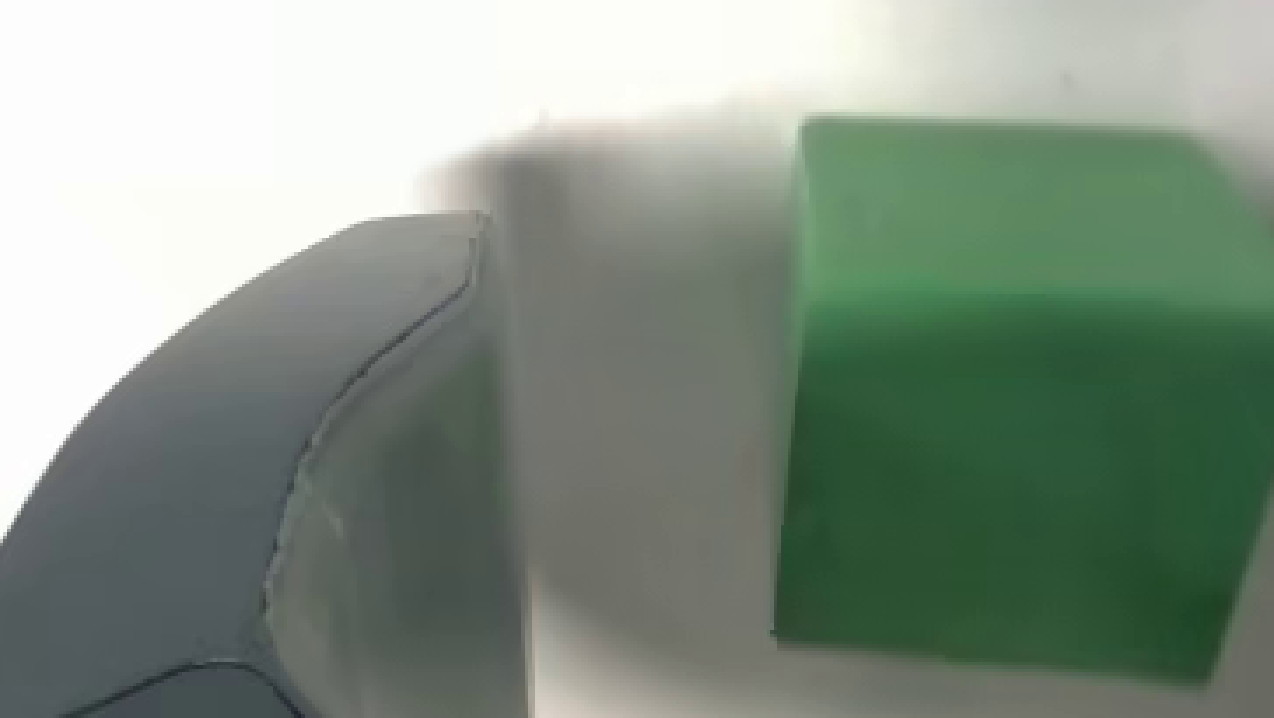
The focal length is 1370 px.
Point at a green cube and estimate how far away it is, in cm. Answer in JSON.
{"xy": [1051, 330], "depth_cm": 10.9}
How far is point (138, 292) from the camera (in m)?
0.173
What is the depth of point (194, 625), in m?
0.077
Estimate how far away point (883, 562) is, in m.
0.120
